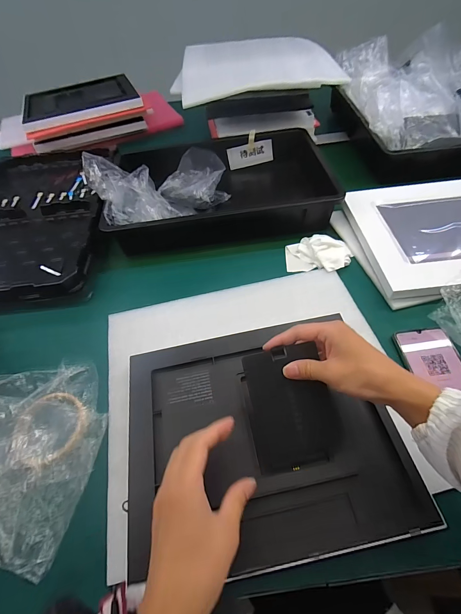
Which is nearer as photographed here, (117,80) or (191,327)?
(191,327)

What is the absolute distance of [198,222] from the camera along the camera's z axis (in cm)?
61.9

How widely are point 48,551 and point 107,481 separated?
3.16 inches

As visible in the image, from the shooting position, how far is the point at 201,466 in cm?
24.4

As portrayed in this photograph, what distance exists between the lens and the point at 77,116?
0.764 m

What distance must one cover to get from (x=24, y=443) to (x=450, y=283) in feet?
1.967

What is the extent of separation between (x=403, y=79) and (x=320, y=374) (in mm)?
687

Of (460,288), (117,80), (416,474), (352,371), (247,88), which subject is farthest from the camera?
(117,80)

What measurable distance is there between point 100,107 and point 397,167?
730 millimetres

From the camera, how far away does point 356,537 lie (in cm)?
28.9

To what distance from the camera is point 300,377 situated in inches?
12.39

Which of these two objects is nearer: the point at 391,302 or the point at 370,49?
the point at 391,302

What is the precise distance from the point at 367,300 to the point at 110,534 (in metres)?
0.443

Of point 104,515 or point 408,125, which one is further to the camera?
point 408,125

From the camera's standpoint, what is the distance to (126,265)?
0.589 meters

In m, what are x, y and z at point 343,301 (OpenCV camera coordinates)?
(0.176, -0.009, 0.467)

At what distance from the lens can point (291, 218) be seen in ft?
1.935

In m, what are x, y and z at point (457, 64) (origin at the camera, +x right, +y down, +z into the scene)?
(0.529, -0.566, 0.702)

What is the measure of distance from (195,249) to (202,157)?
0.183 meters

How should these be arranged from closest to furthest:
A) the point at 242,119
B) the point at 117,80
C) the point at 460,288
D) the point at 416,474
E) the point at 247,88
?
1. the point at 416,474
2. the point at 460,288
3. the point at 247,88
4. the point at 242,119
5. the point at 117,80

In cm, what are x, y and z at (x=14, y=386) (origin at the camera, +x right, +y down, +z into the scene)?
(-29.7, 11.0, 41.5)

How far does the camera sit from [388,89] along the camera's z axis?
0.621m

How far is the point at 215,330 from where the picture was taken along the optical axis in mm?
450
